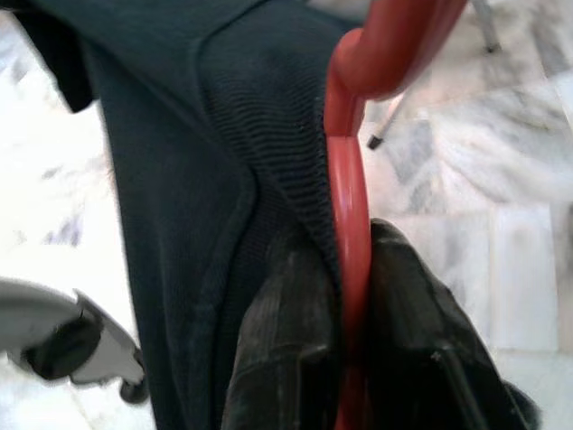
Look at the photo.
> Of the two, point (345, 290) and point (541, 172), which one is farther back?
Point (541, 172) sits farther back.
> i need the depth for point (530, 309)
The depth is 0.737 m.
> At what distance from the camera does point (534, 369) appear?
Estimated at 0.692 m.
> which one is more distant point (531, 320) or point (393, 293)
Point (531, 320) is further.
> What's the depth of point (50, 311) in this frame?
Depth: 0.412 m.
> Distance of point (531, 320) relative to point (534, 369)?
Close to 0.092 m.
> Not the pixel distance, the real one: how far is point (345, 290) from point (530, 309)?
About 0.848 m, straight-line.
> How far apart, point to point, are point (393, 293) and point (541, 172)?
It's about 0.986 m.
